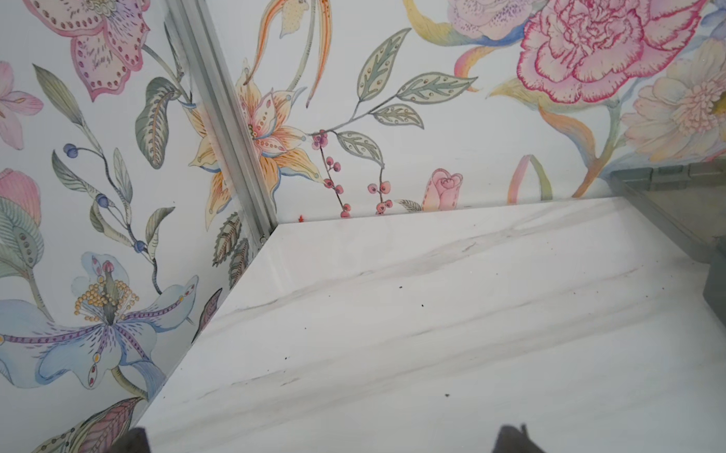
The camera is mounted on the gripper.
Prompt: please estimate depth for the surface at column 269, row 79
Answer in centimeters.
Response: 46.9 centimeters

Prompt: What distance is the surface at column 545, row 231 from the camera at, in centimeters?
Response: 39.2 centimeters

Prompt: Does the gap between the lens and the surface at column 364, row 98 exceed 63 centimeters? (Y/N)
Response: N

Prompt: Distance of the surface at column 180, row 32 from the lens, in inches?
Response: 16.8 inches

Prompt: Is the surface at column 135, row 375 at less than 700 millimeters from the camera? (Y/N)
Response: Y

